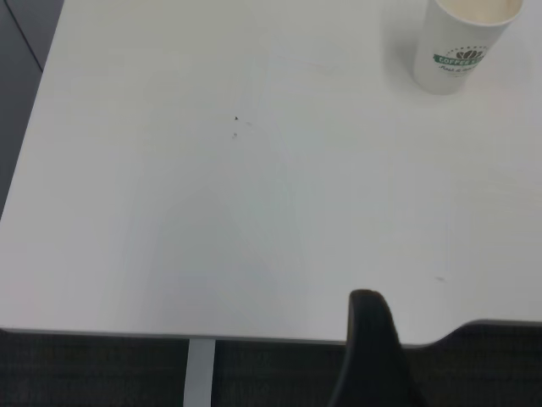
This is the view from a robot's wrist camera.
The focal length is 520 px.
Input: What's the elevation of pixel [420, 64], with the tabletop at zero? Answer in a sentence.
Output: It's 2.1 centimeters up.
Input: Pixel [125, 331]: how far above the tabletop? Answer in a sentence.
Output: Its height is 0.0 centimeters.
